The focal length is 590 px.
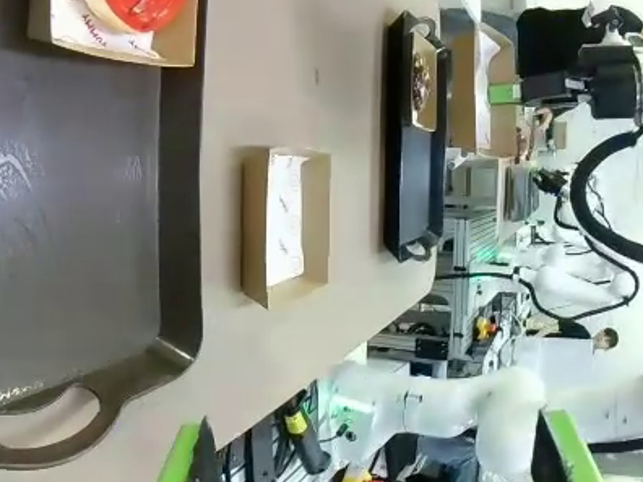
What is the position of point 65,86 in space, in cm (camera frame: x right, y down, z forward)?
(-15.7, -9.3, 32.8)

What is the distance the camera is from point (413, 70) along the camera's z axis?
0.820 m

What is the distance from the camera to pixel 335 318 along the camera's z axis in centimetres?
73.3

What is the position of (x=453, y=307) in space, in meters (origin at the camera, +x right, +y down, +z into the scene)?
(0.577, 0.293, 2.521)

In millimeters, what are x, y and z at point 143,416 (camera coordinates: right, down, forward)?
(-134, 129, 412)

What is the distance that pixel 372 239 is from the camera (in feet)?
2.754

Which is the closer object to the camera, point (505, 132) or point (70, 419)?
point (70, 419)

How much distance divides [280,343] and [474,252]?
214.2 cm

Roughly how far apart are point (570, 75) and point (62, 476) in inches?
23.92

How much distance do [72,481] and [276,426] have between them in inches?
23.68

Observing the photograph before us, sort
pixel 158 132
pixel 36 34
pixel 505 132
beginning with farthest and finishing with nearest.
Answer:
pixel 505 132 → pixel 158 132 → pixel 36 34

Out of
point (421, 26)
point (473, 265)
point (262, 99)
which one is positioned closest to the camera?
point (262, 99)

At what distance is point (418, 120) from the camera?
87.8 cm

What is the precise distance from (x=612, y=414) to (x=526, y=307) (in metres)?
2.536

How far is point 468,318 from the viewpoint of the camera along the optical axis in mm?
2531

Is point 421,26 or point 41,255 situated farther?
point 421,26

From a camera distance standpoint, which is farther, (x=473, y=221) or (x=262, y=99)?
(x=473, y=221)

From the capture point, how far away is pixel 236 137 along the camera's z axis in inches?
20.10

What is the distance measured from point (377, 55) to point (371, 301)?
35.3 cm

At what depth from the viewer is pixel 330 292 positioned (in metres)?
0.714

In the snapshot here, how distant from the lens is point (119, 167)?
0.377 meters

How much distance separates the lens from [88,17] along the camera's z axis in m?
0.322

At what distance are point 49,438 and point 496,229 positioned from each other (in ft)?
8.545
